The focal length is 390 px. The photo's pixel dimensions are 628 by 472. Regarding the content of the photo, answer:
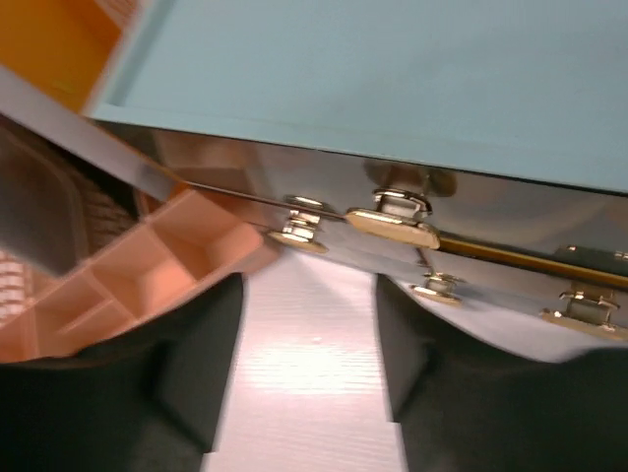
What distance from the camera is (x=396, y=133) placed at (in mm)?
130

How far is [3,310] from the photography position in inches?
17.84

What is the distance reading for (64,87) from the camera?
280 millimetres

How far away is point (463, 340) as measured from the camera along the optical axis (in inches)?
3.27

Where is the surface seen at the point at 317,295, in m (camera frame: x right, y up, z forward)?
(0.003, -0.057, 0.375)

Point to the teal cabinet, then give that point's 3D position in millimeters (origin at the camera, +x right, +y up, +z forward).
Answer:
(393, 69), at (29, 61, 139)

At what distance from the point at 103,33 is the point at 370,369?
380mm

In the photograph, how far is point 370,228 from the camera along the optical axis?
0.533 feet

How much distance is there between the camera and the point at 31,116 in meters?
0.254

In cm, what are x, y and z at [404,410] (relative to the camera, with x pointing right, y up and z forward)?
(2.2, -4.2, 9.2)

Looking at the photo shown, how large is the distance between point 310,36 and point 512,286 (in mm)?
173

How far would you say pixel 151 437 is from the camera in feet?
0.235

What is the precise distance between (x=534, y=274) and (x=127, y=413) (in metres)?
0.185

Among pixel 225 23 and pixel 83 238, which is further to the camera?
pixel 83 238

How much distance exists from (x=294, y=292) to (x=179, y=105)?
24.1 cm

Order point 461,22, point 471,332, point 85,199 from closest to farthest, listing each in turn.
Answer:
point 461,22
point 471,332
point 85,199

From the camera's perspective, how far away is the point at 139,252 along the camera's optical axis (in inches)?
15.61

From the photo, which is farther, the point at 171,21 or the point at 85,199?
the point at 85,199
